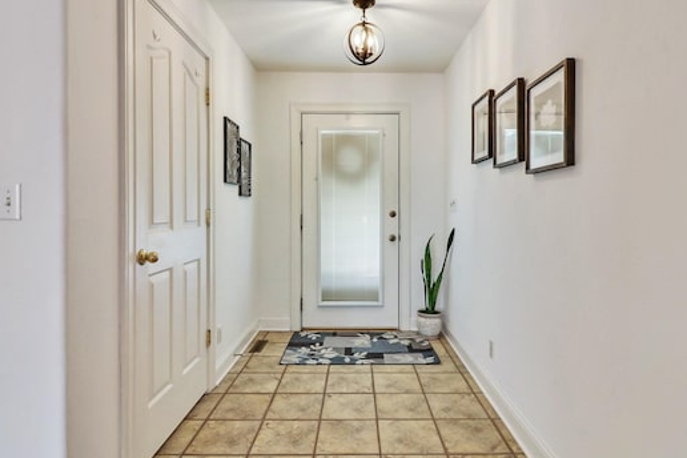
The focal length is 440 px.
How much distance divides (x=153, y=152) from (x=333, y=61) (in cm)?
213

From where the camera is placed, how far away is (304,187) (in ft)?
13.0

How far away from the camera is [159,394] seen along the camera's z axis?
2.03 metres

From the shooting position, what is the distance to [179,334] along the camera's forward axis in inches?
88.2

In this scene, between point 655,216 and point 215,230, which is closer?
point 655,216

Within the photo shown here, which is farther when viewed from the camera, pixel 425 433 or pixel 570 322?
pixel 425 433

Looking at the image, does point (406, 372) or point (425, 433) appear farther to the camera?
point (406, 372)

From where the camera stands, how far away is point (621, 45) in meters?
1.26

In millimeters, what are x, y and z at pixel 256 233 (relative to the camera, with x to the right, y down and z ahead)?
(-770, 38, 3906)

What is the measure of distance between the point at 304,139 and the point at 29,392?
9.70ft

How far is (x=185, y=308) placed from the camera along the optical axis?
7.66ft

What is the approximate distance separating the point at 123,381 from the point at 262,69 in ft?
9.68

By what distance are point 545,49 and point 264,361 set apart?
263 centimetres

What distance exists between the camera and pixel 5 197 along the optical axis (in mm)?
1330

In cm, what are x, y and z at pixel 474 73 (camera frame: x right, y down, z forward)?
(90, -106, 292)

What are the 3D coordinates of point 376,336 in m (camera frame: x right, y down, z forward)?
(0.28, 0.92, 3.82)

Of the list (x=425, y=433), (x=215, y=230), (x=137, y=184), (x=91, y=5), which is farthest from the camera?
(x=215, y=230)

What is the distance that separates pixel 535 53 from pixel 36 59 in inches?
74.4

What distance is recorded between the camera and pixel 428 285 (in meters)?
3.77

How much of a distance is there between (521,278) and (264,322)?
2.54 m

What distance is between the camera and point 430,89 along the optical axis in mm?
3909

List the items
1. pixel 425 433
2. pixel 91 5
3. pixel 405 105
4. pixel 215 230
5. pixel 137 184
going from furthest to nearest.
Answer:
1. pixel 405 105
2. pixel 215 230
3. pixel 425 433
4. pixel 137 184
5. pixel 91 5

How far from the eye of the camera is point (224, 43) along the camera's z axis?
2934 millimetres
